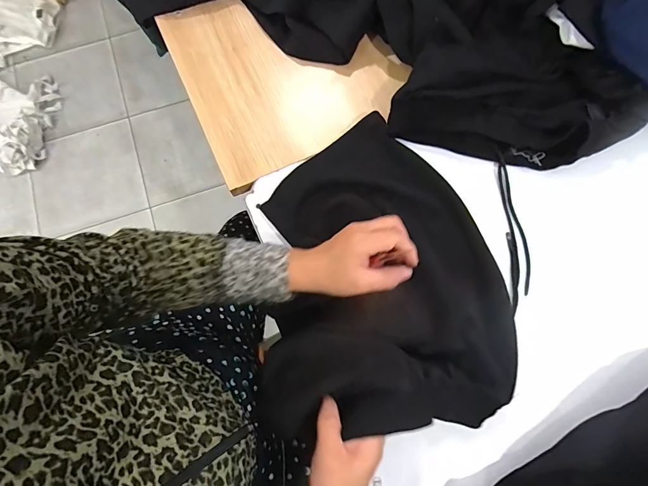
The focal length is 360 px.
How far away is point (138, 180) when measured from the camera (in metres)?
1.32

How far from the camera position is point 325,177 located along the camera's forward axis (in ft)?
1.68

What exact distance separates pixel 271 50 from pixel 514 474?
0.68 metres

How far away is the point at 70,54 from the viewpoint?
4.624ft

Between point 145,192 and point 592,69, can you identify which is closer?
point 592,69

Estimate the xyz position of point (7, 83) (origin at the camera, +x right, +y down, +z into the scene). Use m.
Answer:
(-1.234, -0.622, 1.397)

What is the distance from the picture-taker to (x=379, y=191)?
0.50m

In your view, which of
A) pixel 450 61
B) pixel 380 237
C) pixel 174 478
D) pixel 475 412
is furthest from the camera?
pixel 450 61

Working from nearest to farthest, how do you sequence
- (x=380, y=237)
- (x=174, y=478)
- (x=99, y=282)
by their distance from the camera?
(x=174, y=478), (x=99, y=282), (x=380, y=237)

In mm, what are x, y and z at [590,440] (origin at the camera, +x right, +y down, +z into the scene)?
(300, 222, 402)

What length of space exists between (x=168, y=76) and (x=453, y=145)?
1266 millimetres

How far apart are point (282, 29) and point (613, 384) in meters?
0.69

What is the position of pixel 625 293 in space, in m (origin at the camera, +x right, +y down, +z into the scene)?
(0.411, 0.069, 0.488)

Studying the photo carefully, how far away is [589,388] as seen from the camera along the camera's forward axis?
446 mm

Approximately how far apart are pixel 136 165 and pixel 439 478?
4.449 ft

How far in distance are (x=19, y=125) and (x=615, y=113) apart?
1699 millimetres

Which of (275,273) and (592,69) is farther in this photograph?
(592,69)

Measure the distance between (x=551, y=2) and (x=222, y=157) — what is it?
0.51m

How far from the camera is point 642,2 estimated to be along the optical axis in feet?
1.46

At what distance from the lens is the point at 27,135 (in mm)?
1283

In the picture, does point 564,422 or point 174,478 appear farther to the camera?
point 564,422

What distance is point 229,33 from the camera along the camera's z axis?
1.968 ft

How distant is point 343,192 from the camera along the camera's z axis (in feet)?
1.65
